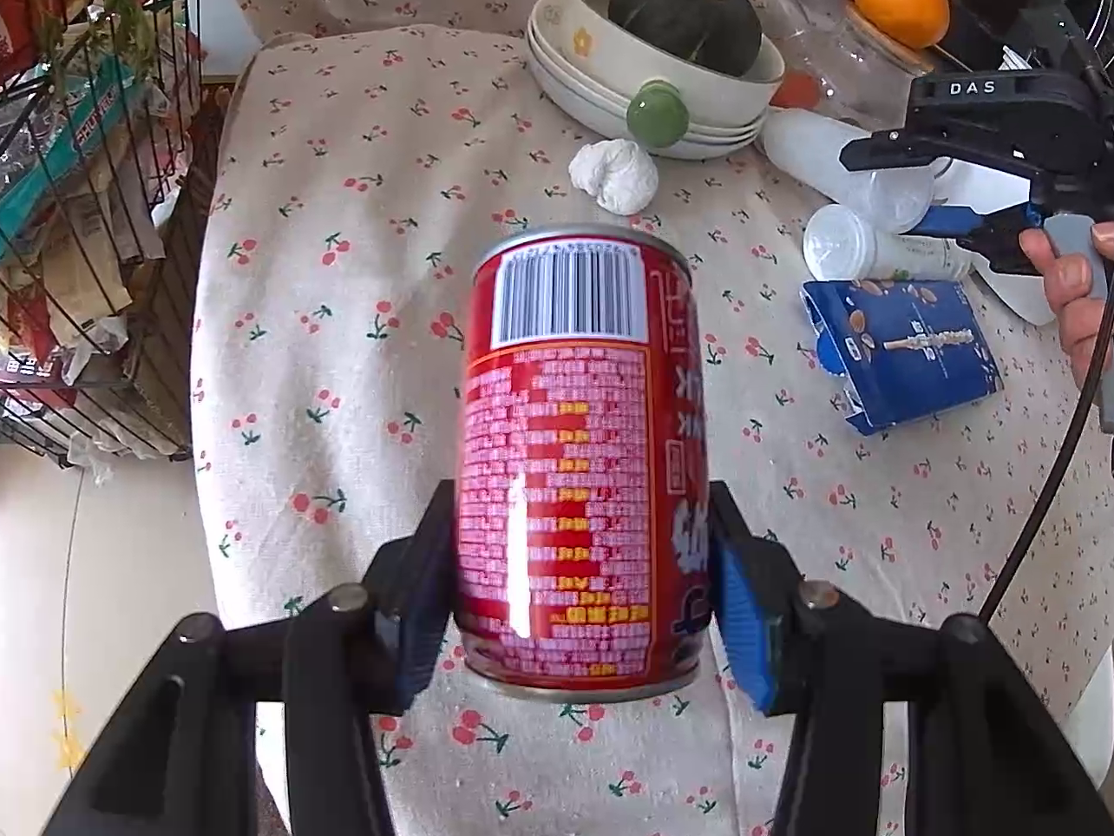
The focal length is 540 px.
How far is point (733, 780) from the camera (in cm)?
14.9
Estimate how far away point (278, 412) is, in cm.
16.9
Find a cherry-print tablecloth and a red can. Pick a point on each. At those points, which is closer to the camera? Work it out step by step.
Cherry-print tablecloth: pixel (326, 352), depth ≈ 18.5 cm
Red can: pixel (581, 457), depth ≈ 7.6 cm
Comparison: 7.6 < 18.5
Closer: red can
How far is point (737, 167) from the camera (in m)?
0.34
